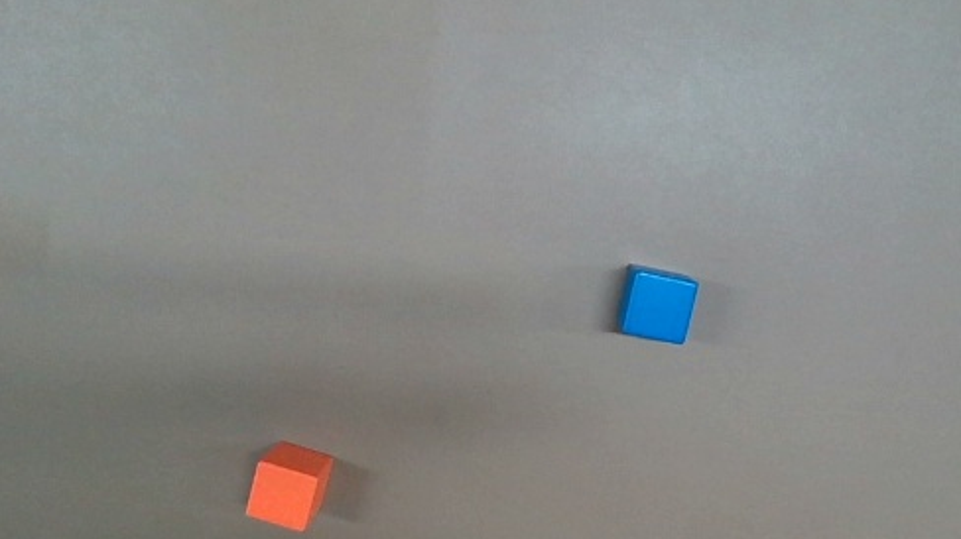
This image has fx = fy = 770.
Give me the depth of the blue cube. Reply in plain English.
Maybe 0.584 m.

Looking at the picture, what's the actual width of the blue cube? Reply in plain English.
0.059 m wide.

